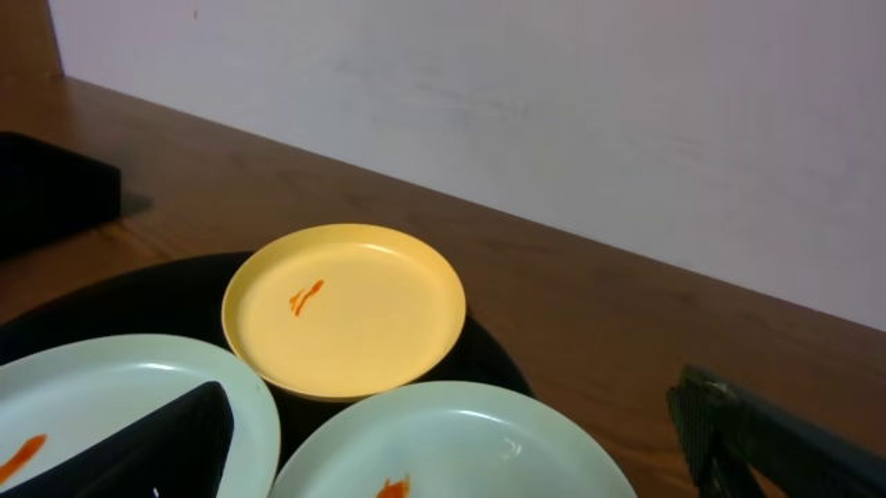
<question>If the gripper wants to line up with the tray @ column 161, row 299, which way should it move laterally?</question>
<answer>left</answer>
<question>Does a 57 centimetres forward stroke of the gripper carry the fingertips past the tray @ column 161, row 299? Reply YES or NO.</question>
<answer>YES</answer>
<question>Looking at the picture, is the yellow plate @ column 342, row 340 to the right or to the left of the fingertips?</question>
<answer>left</answer>
